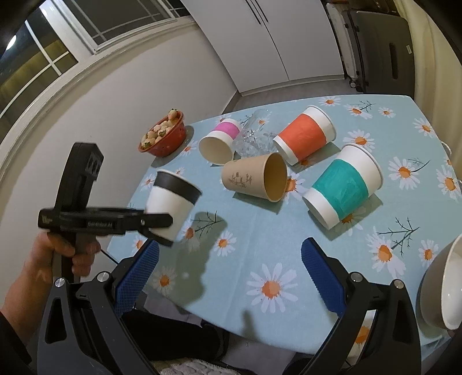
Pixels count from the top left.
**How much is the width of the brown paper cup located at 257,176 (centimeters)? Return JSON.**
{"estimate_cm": 5.6}

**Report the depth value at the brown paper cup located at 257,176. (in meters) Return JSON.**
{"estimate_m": 0.228}

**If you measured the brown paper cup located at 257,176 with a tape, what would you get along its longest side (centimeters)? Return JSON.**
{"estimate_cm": 9.9}

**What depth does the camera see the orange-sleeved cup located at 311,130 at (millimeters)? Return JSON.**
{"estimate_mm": 234}

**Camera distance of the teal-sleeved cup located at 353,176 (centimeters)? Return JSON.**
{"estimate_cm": 15.6}

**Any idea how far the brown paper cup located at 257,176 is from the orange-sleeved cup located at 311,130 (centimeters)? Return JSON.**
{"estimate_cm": 11.3}

